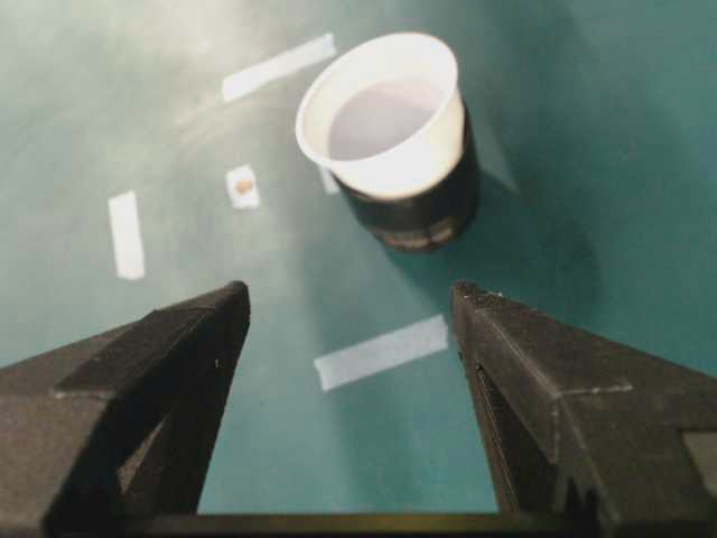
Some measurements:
Depth reading at the seated cup at (384,112) in centimetres? Answer in JSON.
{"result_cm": 37.2}
which one is more distant the spot at (57,239) or the spot at (522,509)
Answer in JSON.
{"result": "spot at (57,239)"}
What's the z-distance of the spot at (120,62) from the camera in centimetres? Answer in JSON.
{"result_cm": 51.7}
I need the actual distance from the seated cup at (384,112) to the spot at (410,401), not the on-screen one. I need it in centimetres. Answer in JSON.
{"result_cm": 14.7}
